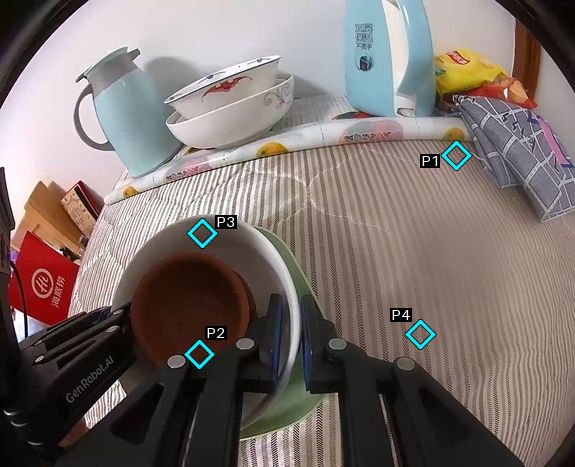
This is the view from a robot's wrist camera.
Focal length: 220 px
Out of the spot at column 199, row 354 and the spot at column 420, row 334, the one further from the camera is the spot at column 420, row 334.
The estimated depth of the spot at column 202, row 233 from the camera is 13.2 centimeters.
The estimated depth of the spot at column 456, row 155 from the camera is 21.0 centimeters.
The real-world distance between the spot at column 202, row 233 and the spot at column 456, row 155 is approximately 30.1 centimeters.
